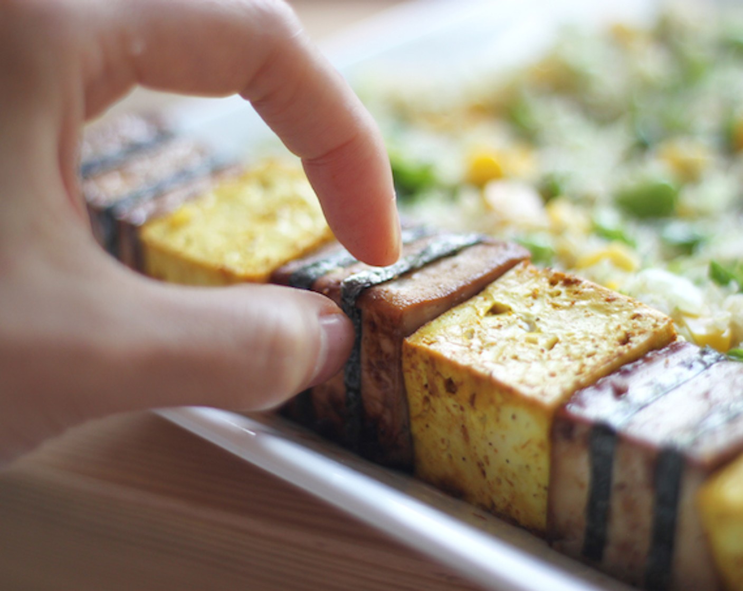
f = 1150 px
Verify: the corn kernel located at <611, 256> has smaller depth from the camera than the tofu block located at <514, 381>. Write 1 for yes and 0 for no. 0
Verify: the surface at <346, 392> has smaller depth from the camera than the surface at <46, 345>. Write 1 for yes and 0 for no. 0
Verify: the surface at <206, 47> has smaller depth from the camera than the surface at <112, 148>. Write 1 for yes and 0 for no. 1
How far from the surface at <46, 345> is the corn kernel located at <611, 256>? 0.127 metres
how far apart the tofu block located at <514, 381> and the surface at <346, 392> 0.039 metres
